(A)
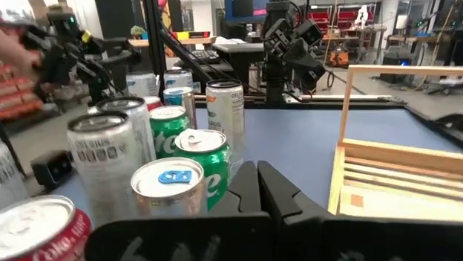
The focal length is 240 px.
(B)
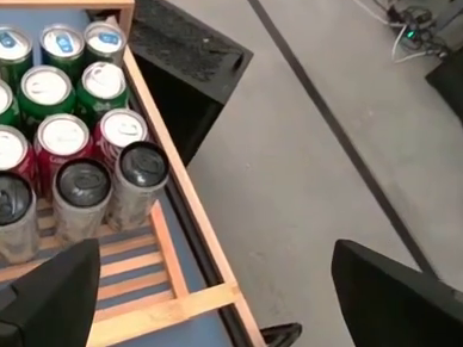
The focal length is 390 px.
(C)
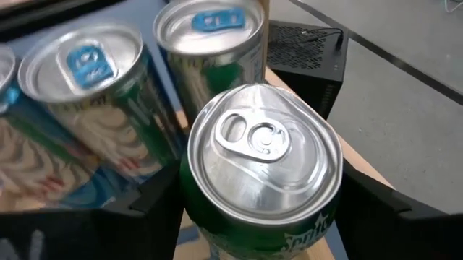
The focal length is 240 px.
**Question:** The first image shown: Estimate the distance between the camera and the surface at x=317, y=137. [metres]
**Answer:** 0.526 m.

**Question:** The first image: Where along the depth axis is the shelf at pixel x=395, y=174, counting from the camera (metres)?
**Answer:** 0.391 m.

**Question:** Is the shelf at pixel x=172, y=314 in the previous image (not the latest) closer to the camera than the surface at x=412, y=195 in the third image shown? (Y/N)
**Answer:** Y.

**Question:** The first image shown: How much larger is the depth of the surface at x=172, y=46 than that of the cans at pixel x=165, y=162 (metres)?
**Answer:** 0.530 m.

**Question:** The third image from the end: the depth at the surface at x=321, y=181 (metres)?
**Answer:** 0.370 m.

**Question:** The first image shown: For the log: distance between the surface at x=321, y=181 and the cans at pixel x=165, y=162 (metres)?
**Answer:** 0.265 m.

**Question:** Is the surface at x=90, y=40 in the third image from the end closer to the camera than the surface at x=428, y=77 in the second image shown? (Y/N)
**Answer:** Y.

